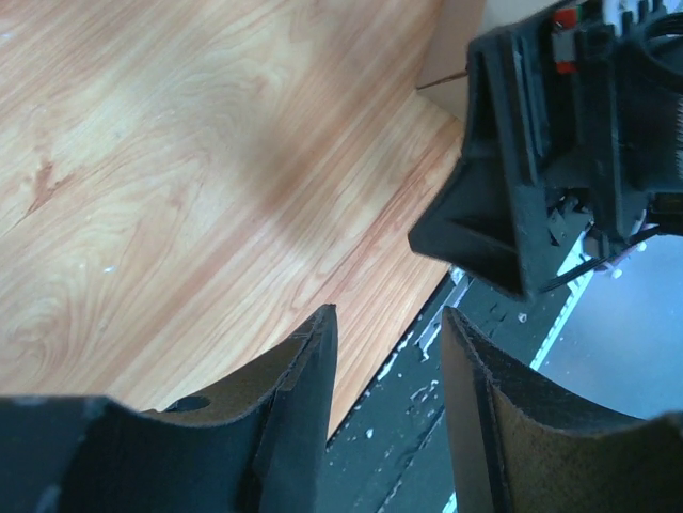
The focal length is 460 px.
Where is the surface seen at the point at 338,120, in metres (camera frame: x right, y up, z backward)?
(-0.001, 0.080, -0.273)

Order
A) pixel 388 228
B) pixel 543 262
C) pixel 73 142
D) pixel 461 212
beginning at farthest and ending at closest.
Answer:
pixel 388 228, pixel 73 142, pixel 461 212, pixel 543 262

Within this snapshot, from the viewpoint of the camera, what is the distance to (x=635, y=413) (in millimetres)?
443

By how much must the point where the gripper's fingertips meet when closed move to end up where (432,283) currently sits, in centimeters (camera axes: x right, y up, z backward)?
(4.8, 0.0, -16.8)

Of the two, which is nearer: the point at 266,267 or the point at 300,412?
the point at 300,412

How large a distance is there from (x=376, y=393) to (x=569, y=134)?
0.205 m

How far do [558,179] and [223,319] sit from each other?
7.11 inches

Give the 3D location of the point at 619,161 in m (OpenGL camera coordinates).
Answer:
(0.098, 0.034, -0.153)

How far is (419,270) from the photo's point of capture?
0.310m

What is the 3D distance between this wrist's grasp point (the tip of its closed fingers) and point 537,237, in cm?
6.7

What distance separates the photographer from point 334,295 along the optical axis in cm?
28.3

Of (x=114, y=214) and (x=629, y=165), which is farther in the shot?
(x=114, y=214)

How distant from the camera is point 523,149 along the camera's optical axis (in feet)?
0.477

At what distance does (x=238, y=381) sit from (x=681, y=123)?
6.17 inches

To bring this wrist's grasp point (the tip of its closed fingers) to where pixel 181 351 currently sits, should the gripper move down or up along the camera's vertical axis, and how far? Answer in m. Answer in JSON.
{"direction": "down", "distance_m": 0.030}

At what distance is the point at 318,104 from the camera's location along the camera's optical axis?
0.267 m

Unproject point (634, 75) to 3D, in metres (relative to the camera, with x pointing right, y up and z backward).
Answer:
(0.100, 0.062, -0.148)

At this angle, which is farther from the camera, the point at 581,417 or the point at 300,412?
the point at 300,412

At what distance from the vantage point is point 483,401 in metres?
0.078

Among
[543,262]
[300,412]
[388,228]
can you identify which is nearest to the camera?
[300,412]

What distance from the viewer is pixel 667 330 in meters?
0.458

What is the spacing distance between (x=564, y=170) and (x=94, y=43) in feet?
0.685

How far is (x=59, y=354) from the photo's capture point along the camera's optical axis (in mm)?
223

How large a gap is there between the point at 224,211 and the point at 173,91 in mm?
62

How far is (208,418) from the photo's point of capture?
64 millimetres

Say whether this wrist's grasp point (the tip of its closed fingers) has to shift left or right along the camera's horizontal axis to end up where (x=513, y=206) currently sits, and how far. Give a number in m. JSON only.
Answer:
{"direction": "right", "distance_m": 0.045}

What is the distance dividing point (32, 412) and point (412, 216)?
0.279m
